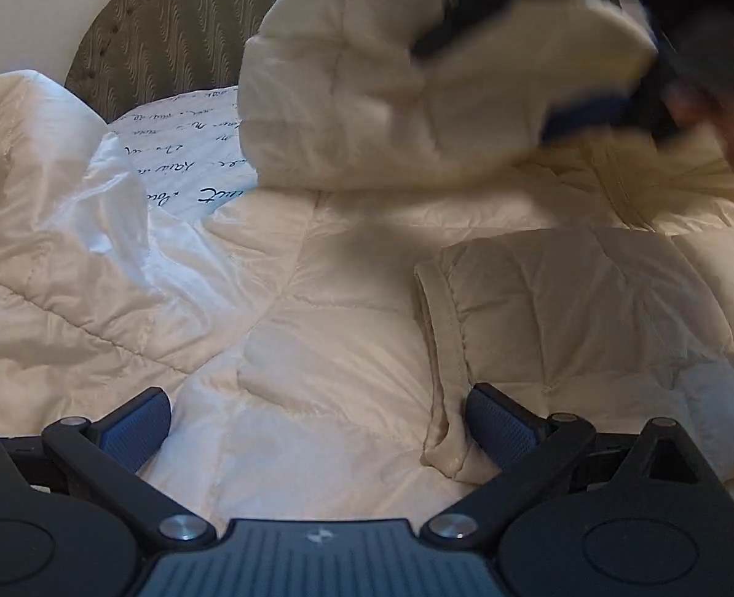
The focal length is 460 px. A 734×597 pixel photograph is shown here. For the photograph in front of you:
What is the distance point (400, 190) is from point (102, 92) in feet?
2.453

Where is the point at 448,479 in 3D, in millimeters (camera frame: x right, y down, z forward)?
(23, 49, 118)

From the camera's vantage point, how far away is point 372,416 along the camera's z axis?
13.4 centimetres

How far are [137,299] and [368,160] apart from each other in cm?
11.4

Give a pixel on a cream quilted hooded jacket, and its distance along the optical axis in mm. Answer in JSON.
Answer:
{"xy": [324, 303], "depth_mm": 176}

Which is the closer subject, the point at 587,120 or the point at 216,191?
the point at 587,120

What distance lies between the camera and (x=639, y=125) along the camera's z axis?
0.527ft

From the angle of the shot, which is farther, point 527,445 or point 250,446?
point 250,446

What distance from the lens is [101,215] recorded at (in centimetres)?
15.5

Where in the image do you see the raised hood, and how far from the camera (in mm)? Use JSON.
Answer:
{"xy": [374, 76], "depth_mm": 176}

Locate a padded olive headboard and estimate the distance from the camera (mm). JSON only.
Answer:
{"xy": [177, 14], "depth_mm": 691}

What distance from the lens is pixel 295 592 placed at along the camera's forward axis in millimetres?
48

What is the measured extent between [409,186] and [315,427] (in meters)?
0.128

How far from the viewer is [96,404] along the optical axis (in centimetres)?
13.2

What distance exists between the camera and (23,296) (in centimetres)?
12.8

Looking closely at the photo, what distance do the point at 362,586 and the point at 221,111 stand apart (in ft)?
1.862

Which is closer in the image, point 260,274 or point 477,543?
point 477,543

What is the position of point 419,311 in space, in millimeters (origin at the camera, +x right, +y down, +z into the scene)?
(19, 5, 168)

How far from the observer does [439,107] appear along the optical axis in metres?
0.188

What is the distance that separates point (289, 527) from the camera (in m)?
0.061
